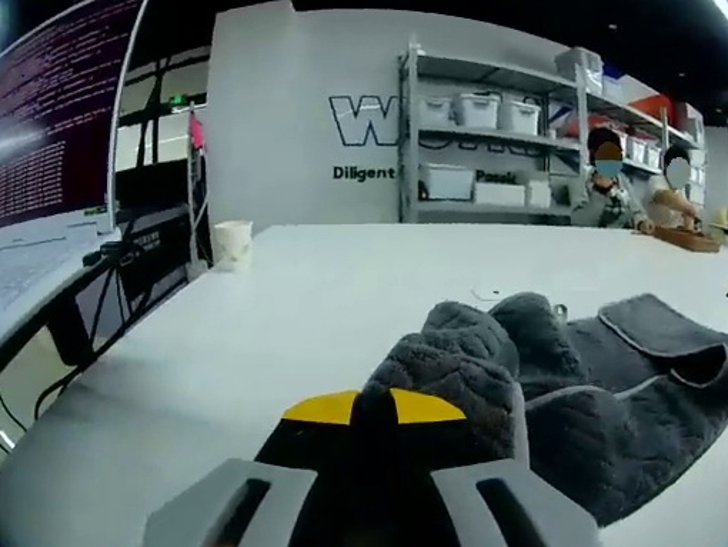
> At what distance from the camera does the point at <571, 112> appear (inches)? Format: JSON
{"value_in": 88.7}
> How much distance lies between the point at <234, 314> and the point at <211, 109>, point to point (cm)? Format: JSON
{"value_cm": 255.8}
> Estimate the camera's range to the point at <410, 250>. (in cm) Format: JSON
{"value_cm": 64.3}
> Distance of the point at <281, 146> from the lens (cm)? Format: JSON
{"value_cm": 234.6}
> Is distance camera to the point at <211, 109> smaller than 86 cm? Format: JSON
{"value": false}
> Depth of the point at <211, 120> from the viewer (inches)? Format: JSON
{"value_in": 84.1}
